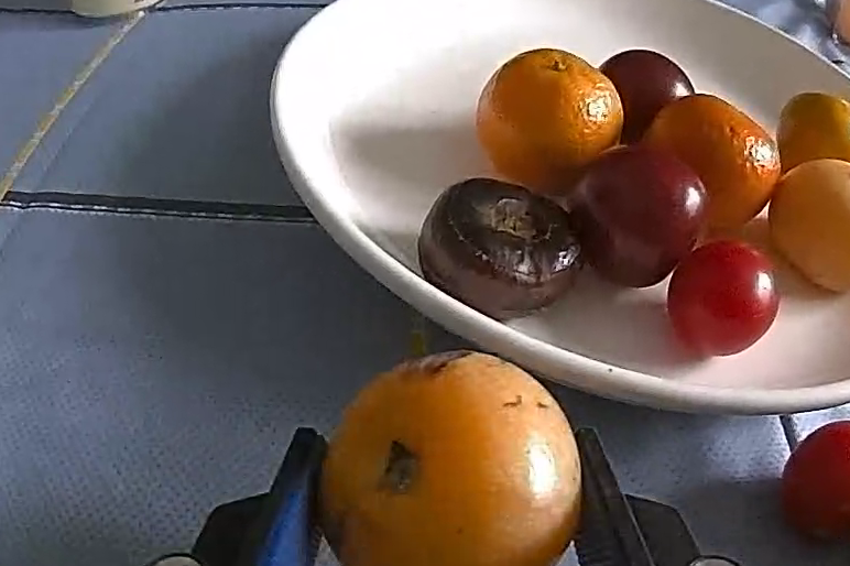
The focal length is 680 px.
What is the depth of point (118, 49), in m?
0.289
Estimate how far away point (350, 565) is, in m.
0.098
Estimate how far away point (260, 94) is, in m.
0.267
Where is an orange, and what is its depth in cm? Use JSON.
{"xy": [545, 112], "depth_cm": 20.2}
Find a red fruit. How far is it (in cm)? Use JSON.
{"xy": [722, 302], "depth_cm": 16.3}
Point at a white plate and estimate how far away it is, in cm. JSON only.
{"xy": [380, 83], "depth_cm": 25.2}
